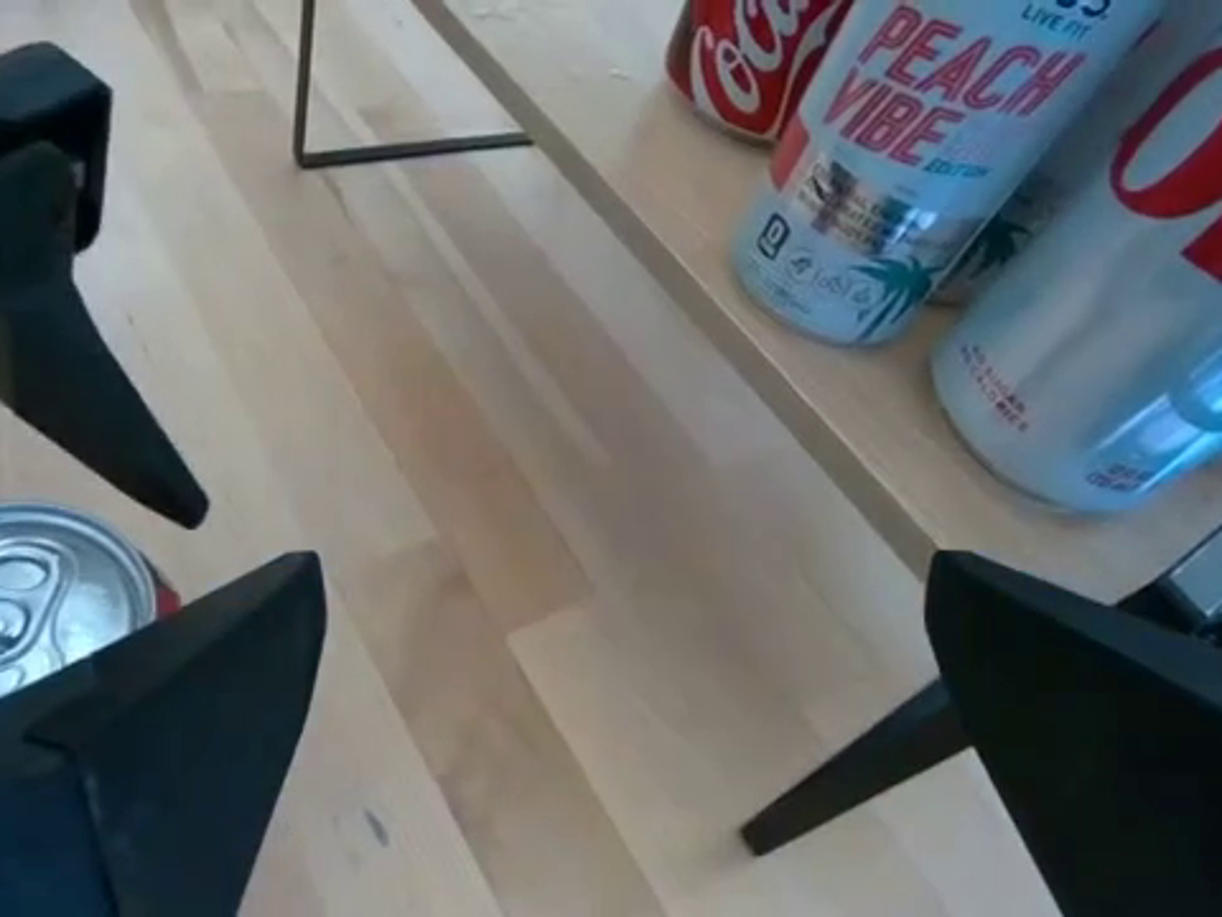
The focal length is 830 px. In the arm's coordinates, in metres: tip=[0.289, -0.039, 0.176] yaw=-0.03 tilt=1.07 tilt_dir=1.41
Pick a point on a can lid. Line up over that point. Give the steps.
Can lid: at (6, 587)
Going straight down, the gripper lands at: (437, 901)
Gap right in the picture ≈ -0.097 m
Gap up in the picture ≈ 0.020 m
Picture right, in the arm's axes = (cos(yaw), sin(yaw)) = (cos(-0.03), sin(-0.03)) = (1.000, -0.030)
Picture up, in the arm's axes = (-sin(yaw), cos(yaw)) = (0.030, 1.000)
Move = gap right · picture right + gap up · picture up = -0.097 · (1.000, -0.030) + 0.020 · (0.030, 1.000) = (-0.096, 0.023) m
Target = tip + move = (0.289, -0.039) + (-0.096, 0.023) = (0.193, -0.016) m
Length of the move = √((-0.096)² + 0.023²) = 0.099 m
Lined up before moving (within 0.02 m)? 0.099 ≥ 0.02, so no
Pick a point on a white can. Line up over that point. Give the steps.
White can: at (958, 77)
Going straight down, the gripper lands at: (437, 901)
Gap right in the picture ≈ 0.073 m
Gap up in the picture ≈ 0.117 m
Picture right, in the arm's axes = (cos(yaw), sin(yaw)) = (cos(-0.03), sin(-0.03)) = (1.000, -0.030)
Picture up, in the arm's axes = (-sin(yaw), cos(yaw)) = (0.030, 1.000)
Move = gap right · picture right + gap up · picture up = 0.073 · (1.000, -0.030) + 0.117 · (0.030, 1.000) = (0.077, 0.115) m
Target = tip + move = (0.289, -0.039) + (0.077, 0.115) = (0.366, 0.076) m
Length of the move = √(0.077² + 0.115²) = 0.138 m
Lined up before moving (within 0.02 m)? 0.138 ≥ 0.02, so no
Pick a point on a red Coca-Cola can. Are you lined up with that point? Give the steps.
Red Coca-Cola can: at (747, 47)
Going straight down, the gripper lands at: (437, 901)
Gap right in the picture ≈ 0.058 m
Gap up in the picture ≈ 0.214 m
Picture right, in the arm's axes = (cos(yaw), sin(yaw)) = (cos(-0.03), sin(-0.03)) = (1.000, -0.030)
Picture up, in the arm's axes = (-sin(yaw), cos(yaw)) = (0.030, 1.000)
Move = gap right · picture right + gap up · picture up = 0.058 · (1.000, -0.030) + 0.214 · (0.030, 1.000) = (0.064, 0.212) m
Target = tip + move = (0.289, -0.039) + (0.064, 0.212) = (0.353, 0.173) m
Length of the move = √(0.064² + 0.212²) = 0.221 m
Lined up (within 0.02 m)? 0.221 ≥ 0.02, so no
